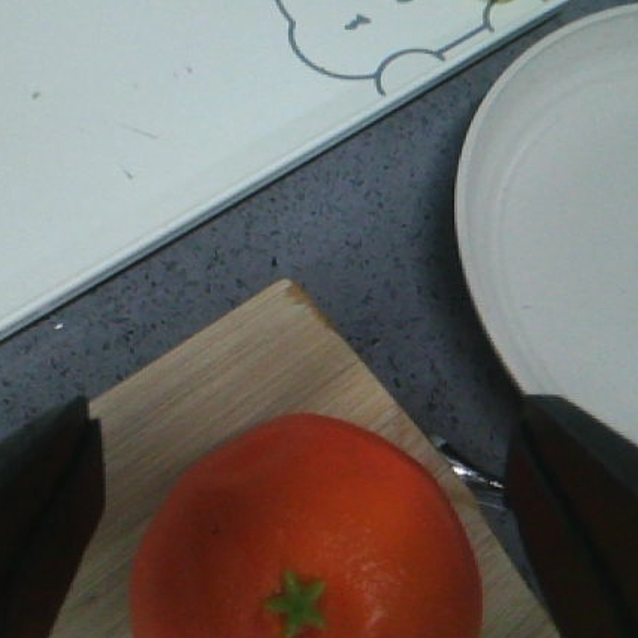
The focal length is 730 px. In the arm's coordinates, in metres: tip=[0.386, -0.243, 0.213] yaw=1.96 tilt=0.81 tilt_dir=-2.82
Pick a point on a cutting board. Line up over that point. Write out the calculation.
Cutting board: pixel (272, 359)
Spot straight below the gripper: (293, 501)
Error right in the picture: about -0.002 m
Error up in the picture: about 0.044 m
Picture right, in the arm's axes = (cos(yaw), sin(yaw)) = (cos(1.96), sin(1.96)) = (-0.379, 0.925)
Picture up, in the arm's axes = (-sin(yaw), cos(yaw)) = (-0.925, -0.379)
Move = error right * picture right + error up * picture up = -0.002 * (-0.379, 0.925) + 0.044 * (-0.925, -0.379) = (-0.040, -0.019) m
Target = tip + move = (0.386, -0.243) + (-0.040, -0.019) = (0.346, -0.262) m
Distance to move = sqrt((-0.040)^2 + (-0.019)^2) = 0.044 m
Lined up before moving (within 0.02 m)? 0.044 >= 0.02, so no
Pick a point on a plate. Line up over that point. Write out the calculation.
Plate: pixel (619, 211)
Spot straight below the gripper: (293, 501)
Error right in the picture: about 0.109 m
Error up in the picture: about 0.105 m
Picture right, in the arm's axes = (cos(yaw), sin(yaw)) = (cos(1.96), sin(1.96)) = (-0.379, 0.925)
Picture up, in the arm's axes = (-sin(yaw), cos(yaw)) = (-0.925, -0.379)
Move = error right * picture right + error up * picture up = 0.109 * (-0.379, 0.925) + 0.105 * (-0.925, -0.379) = (-0.138, 0.061) m
Target = tip + move = (0.386, -0.243) + (-0.138, 0.061) = (0.248, -0.182) m
Distance to move = sqrt((-0.138)^2 + 0.061^2) = 0.151 m
Lined up before moving (within 0.02 m)? 0.151 >= 0.02, so no
